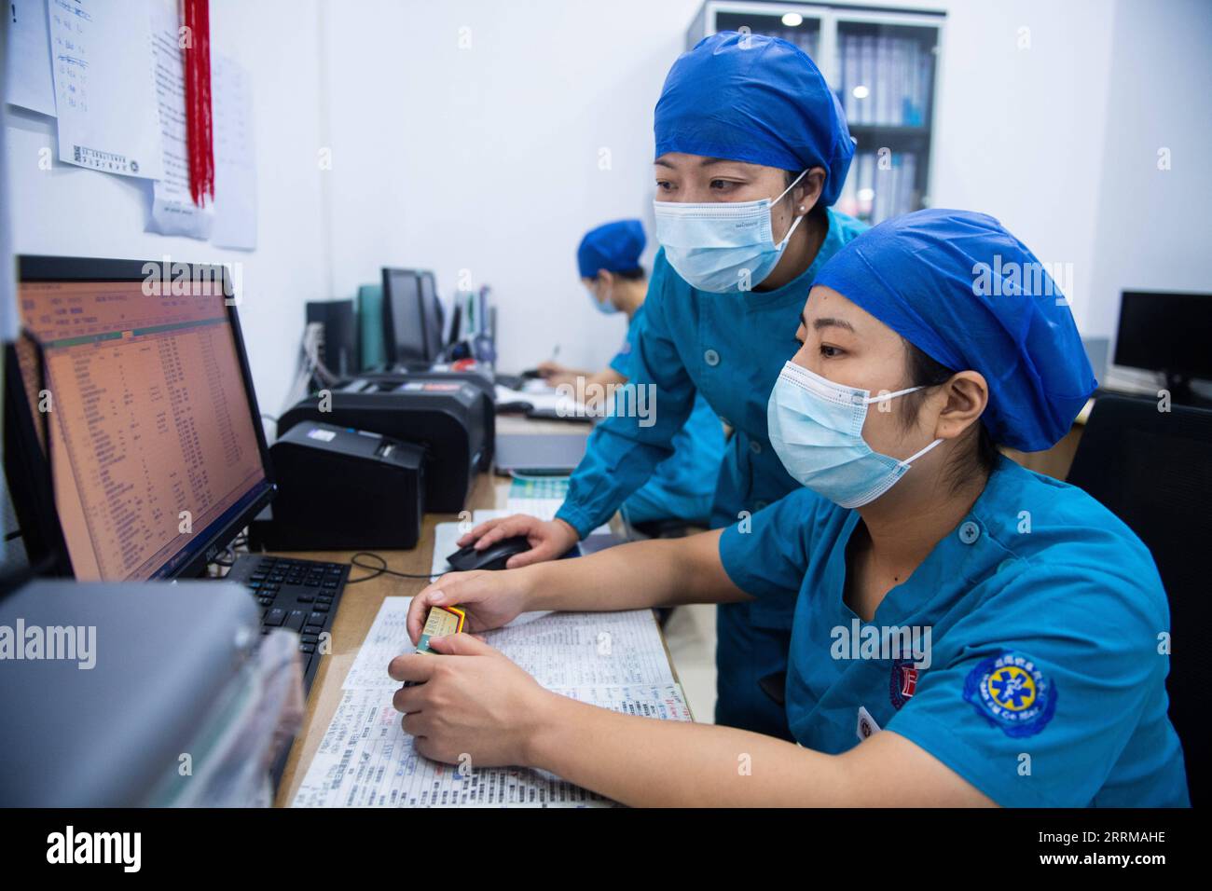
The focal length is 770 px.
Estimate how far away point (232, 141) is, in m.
1.578
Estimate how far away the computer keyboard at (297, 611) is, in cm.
102.3
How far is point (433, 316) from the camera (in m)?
2.898
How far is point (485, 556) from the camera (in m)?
1.151
